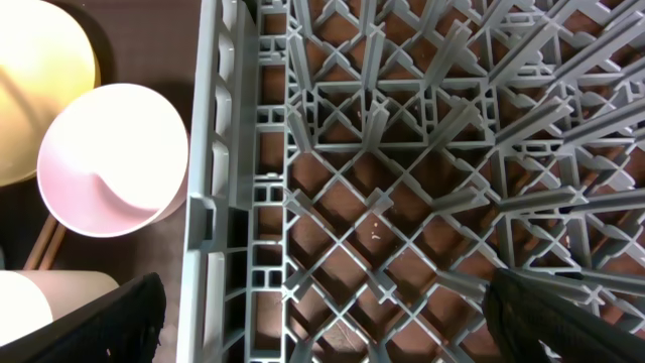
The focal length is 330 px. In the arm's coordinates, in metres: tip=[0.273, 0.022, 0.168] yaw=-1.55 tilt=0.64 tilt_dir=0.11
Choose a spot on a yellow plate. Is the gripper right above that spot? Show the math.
Yellow plate: at (47, 64)
Spot straight below the gripper: (334, 268)
Error right in the picture ≈ -0.278 m
Error up in the picture ≈ 0.190 m
Picture right, in the arm's axes = (cos(yaw), sin(yaw)) = (cos(-1.55), sin(-1.55)) = (0.021, -1.000)
Picture up, in the arm's axes = (-sin(yaw), cos(yaw)) = (1.000, 0.021)
Move = error right × picture right + error up × picture up = -0.278 × (0.021, -1.000) + 0.190 × (1.000, 0.021) = (0.184, 0.282) m
New position = tip + move = (0.273, 0.022) + (0.184, 0.282) = (0.457, 0.304) m
Length of the move = √(0.184² + 0.282²) = 0.337 m
Lined up (within 0.02 m)? 0.337 ≥ 0.02, so no
